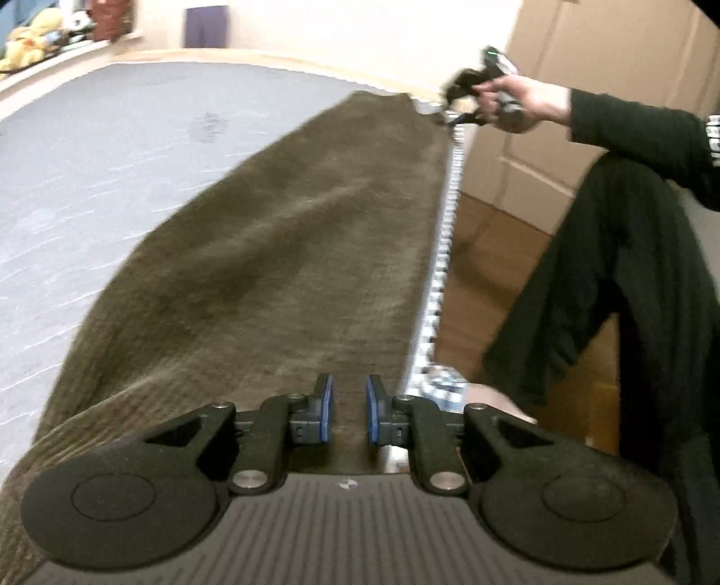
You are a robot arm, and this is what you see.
- depth of the grey mattress at (x=90, y=179): 349 millimetres.
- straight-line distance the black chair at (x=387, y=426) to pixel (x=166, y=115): Not in view.
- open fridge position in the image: Not in the image.
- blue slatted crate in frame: NO.
